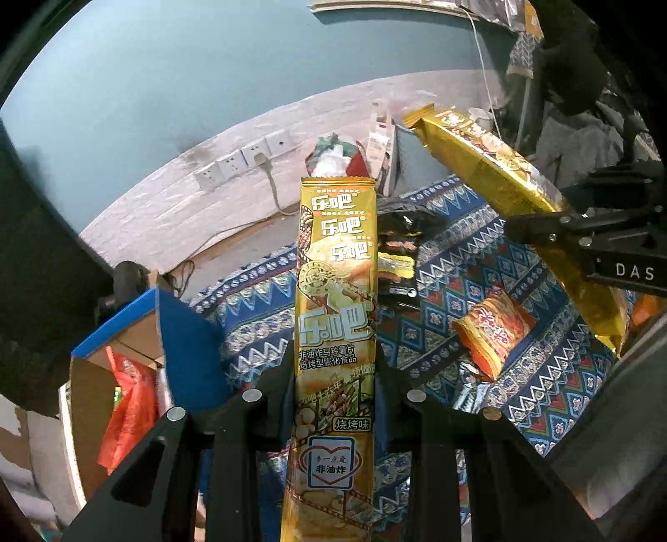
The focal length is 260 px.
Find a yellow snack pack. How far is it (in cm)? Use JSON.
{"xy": [334, 213], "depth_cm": 12.2}
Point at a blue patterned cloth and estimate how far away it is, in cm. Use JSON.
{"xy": [262, 298], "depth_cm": 31.4}
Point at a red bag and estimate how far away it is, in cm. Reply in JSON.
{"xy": [135, 415], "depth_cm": 15.8}
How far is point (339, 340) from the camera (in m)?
0.099
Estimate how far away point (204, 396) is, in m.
0.200
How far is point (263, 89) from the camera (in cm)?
57.2
